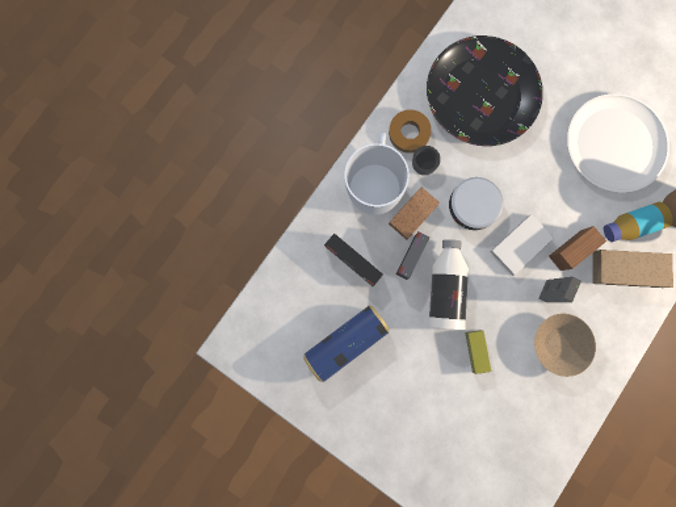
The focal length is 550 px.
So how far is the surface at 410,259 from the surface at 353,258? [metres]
0.09 meters
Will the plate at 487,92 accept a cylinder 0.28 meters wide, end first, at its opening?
no
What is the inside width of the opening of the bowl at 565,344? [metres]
0.09 meters
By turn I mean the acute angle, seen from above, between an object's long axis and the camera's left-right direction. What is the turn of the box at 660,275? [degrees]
4°
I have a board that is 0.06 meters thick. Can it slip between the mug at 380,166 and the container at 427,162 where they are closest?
no
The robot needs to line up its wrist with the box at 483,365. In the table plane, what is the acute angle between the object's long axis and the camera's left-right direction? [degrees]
81°
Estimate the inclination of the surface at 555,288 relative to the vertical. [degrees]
0°
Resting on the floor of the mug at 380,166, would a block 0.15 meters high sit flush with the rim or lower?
no
